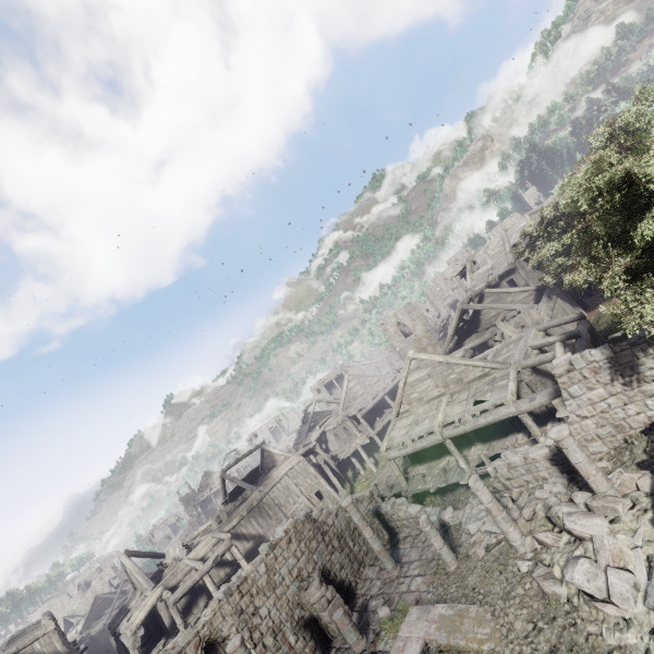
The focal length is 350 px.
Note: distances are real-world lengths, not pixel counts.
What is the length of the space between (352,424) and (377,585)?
2062cm

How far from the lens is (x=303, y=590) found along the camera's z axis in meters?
15.6

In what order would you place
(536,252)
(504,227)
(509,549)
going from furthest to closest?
(504,227) > (536,252) > (509,549)

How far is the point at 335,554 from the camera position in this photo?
694 inches

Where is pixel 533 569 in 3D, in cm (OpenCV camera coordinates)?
(656, 772, 1093)

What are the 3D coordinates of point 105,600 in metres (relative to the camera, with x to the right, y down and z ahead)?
(-38.27, 47.31, 60.24)

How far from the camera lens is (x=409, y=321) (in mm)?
51979

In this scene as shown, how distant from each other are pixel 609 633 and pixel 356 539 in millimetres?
12812

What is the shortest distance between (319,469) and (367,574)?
23.4 meters

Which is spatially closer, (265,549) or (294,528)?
(265,549)

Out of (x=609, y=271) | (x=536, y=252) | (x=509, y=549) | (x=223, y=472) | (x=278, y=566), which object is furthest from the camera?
(x=223, y=472)

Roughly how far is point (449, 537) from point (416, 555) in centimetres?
189

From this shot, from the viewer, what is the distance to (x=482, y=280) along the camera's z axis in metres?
33.4

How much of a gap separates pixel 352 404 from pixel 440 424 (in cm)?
2114

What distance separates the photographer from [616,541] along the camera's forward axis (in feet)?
28.6

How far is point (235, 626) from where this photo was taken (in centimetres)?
1382

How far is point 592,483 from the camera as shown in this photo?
993cm

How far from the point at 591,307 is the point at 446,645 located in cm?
2627

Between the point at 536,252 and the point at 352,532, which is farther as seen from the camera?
the point at 536,252

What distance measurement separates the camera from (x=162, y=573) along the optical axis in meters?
25.2

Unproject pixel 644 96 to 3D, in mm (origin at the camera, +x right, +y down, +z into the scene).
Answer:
(15856, -11453, 17330)

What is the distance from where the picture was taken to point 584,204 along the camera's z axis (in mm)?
10827

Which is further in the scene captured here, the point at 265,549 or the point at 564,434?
the point at 265,549
